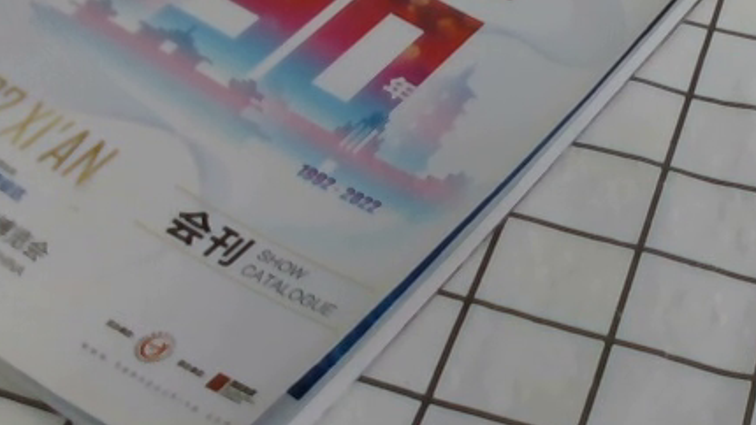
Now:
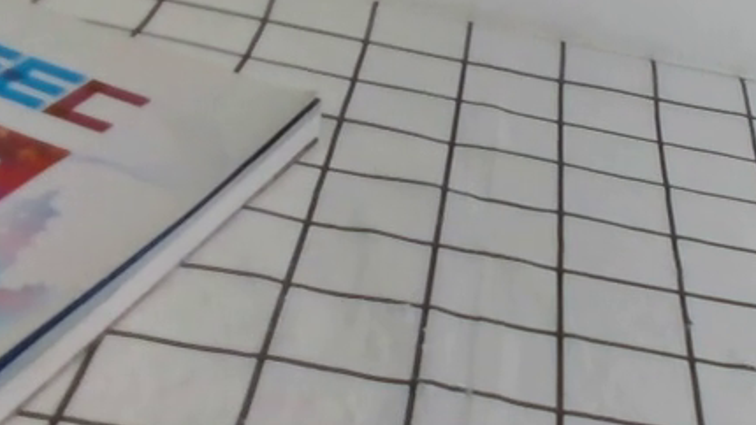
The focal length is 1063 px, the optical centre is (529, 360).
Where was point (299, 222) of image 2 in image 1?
[682, 95]
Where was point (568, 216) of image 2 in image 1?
out of view
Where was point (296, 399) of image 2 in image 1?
[667, 295]
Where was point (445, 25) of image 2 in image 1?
out of view
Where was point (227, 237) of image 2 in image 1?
[614, 113]
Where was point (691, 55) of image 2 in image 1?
out of view
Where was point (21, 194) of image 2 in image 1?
[441, 70]
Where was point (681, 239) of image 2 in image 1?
out of view
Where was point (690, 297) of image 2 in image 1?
out of view
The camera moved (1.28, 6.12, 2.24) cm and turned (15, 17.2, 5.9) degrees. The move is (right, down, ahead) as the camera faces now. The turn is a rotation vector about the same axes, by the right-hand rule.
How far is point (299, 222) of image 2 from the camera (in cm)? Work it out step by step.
Same point in image 1: (682, 95)
Lens distortion: small
Corrected for the turn = (682, 95) rotated by (-15, -17.2, -5.9) degrees = (346, 382)
Disparity in y = 382 - 222 = 160 px
Pixels from centre = 382 - 360 = 22 px
Depth = (focal length · move down - pixels from centre · move ahead) / disparity = (1063 · 6.12 - 22 · 2.24) / 160 = (6505.56 - 49.28) / 160 = 6456.28 / 160 = 40.4 cm
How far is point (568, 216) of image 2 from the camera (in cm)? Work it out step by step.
Same point in image 1: out of view, so can't triangulate
Depth ≈ 44.5 cm
